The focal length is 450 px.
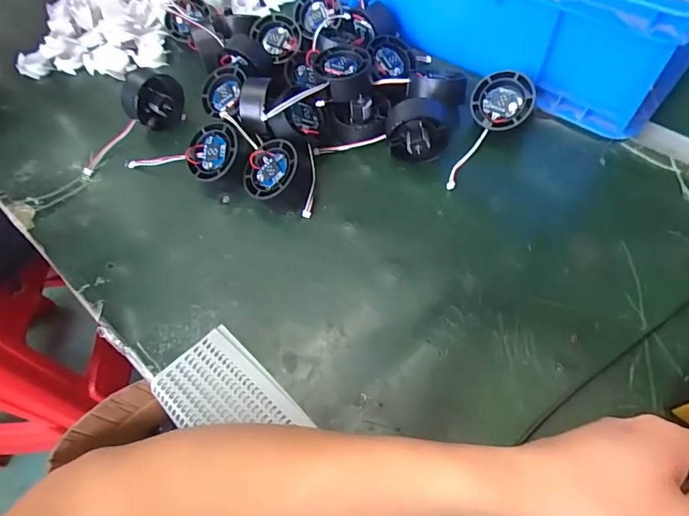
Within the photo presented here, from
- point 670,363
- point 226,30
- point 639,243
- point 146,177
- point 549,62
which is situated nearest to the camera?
point 670,363

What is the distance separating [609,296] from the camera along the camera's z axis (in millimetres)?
323

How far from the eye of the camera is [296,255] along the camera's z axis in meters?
0.362

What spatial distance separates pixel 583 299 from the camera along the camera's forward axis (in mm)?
322

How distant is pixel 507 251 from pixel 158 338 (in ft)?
0.882

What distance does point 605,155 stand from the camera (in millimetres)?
386

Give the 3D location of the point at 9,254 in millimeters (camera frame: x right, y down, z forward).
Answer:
(-496, -5, 666)

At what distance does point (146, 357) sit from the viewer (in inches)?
12.46

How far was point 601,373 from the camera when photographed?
29.4 cm

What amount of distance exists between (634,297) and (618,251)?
39mm

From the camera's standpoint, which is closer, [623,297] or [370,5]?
[623,297]

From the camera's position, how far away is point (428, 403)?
29.0 centimetres

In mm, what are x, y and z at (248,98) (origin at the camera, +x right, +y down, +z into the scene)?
(-84, -140, 394)

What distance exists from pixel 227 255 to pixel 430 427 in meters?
0.204

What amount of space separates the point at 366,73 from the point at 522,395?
29.5 cm

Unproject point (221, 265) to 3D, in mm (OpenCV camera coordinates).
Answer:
(-100, 6, 363)

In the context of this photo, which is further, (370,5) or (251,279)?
(370,5)

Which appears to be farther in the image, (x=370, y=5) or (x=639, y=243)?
(x=370, y=5)

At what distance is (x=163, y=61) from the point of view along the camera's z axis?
0.508 m

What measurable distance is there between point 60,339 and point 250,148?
1.078 meters

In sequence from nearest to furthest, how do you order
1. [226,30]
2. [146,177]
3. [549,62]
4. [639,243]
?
[639,243], [549,62], [146,177], [226,30]

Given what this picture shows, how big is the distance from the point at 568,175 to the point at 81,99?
53.8cm

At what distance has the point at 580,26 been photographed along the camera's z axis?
0.349m
